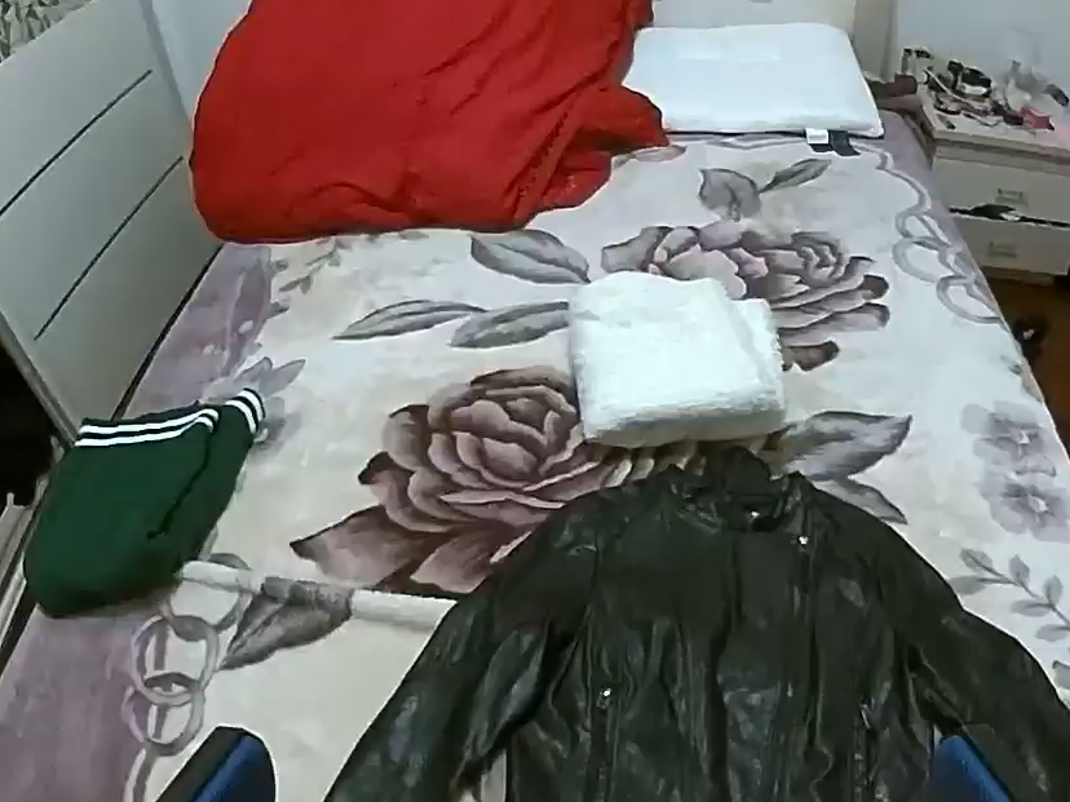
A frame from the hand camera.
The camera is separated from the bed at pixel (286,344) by 45.7 inches.
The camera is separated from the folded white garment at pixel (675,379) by 36.6 inches.
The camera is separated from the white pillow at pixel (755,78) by 59.6 inches.
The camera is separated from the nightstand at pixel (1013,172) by 62.9 inches.
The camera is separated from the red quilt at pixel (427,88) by 50.4 inches.
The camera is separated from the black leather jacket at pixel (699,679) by 29.4 inches.
